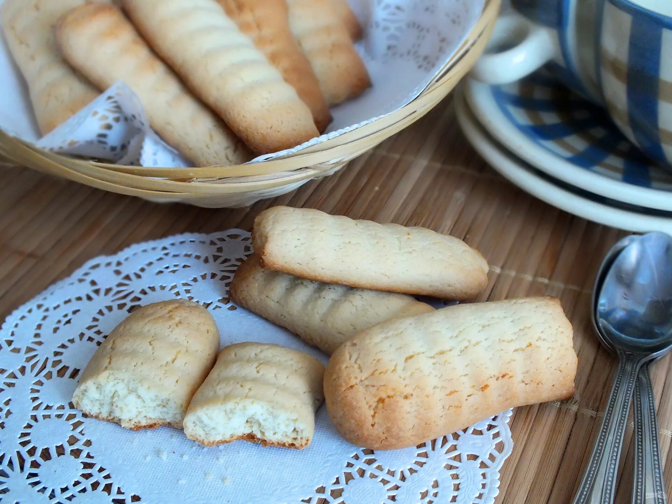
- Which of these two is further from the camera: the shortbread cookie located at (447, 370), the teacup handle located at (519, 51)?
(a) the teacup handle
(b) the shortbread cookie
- (a) the teacup handle
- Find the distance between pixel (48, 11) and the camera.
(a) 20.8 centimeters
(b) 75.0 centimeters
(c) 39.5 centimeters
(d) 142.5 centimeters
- (c) 39.5 centimeters
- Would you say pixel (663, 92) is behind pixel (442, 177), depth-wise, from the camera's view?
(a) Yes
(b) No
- (b) No
